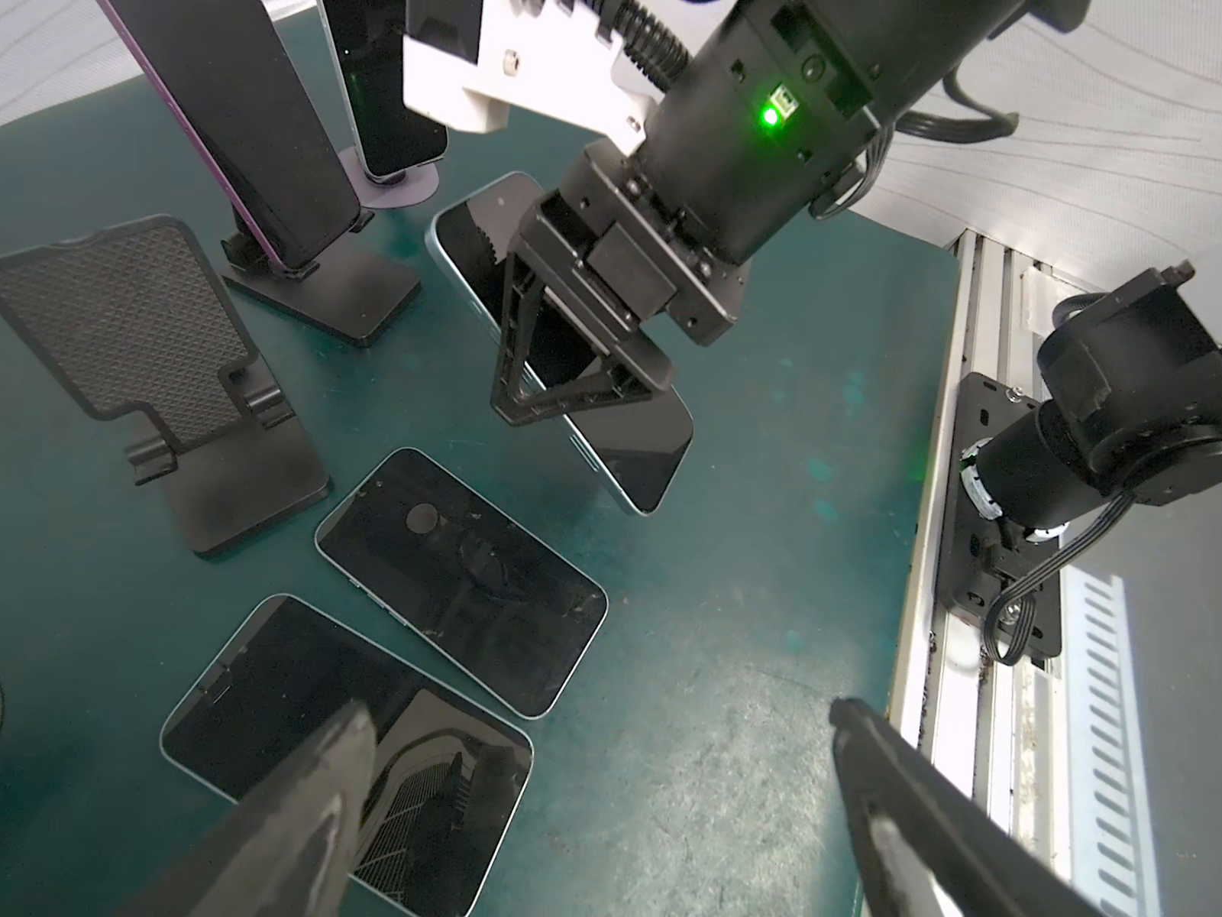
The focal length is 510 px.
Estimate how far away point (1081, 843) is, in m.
0.25
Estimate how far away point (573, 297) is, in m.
0.16
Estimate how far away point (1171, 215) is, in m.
0.45
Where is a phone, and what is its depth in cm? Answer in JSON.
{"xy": [465, 578], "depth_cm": 27.0}
